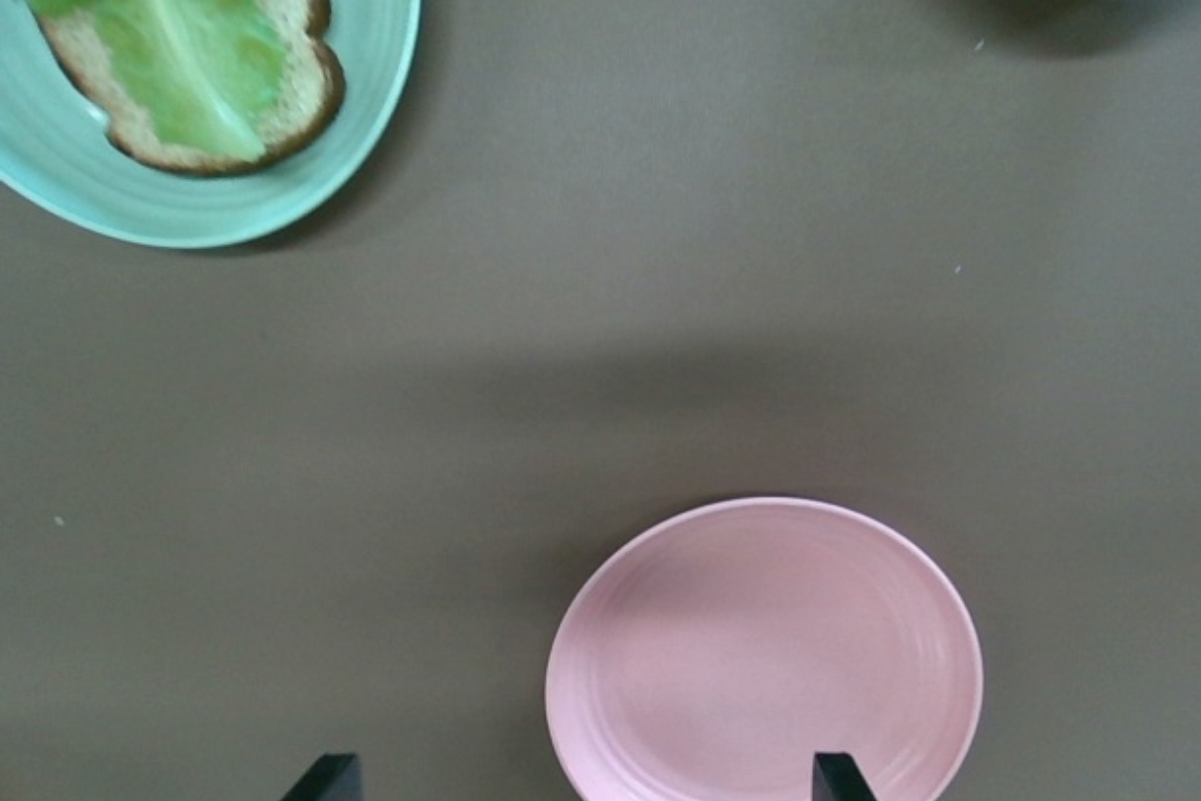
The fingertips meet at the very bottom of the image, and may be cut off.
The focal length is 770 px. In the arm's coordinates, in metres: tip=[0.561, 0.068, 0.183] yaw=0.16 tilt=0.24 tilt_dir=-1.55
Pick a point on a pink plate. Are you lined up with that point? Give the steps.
Pink plate: pixel (752, 636)
Spot straight below the gripper: (627, 485)
Error right in the image ≈ 0.057 m
Error up in the image ≈ -0.075 m
Image right, in the arm's axes = (cos(yaw), sin(yaw)) = (cos(0.16), sin(0.16)) = (0.987, 0.159)
Image up, in the arm's axes = (-sin(yaw), cos(yaw)) = (-0.159, 0.987)
Move = error right × image right + error up × image up = 0.057 × (0.987, 0.159) + (-0.075) × (-0.159, 0.987) = (0.068, -0.065) m
Goal = tip + move = (0.561, 0.068) + (0.068, -0.065) = (0.629, 0.003) m
Distance to move = √(0.068² + (-0.065)²) = 0.094 m
Lined up (within 0.02 m)? 0.094 ≥ 0.02, so no
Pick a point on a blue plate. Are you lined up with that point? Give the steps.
Blue plate: pixel (60, 162)
Spot straight below the gripper: (627, 485)
Error right in the image ≈ -0.218 m
Error up in the image ≈ 0.138 m
Image right, in the arm's axes = (cos(yaw), sin(yaw)) = (cos(0.16), sin(0.16)) = (0.987, 0.159)
Image up, in the arm's axes = (-sin(yaw), cos(yaw)) = (-0.159, 0.987)
Move = error right × image right + error up × image up = -0.218 × (0.987, 0.159) + 0.138 × (-0.159, 0.987) = (-0.237, 0.102) m
Goal = tip + move = (0.561, 0.068) + (-0.237, 0.102) = (0.324, 0.170) m
Distance to move = √((-0.237)² + 0.102²) = 0.258 m
Lined up (within 0.02 m)? 0.258 ≥ 0.02, so no
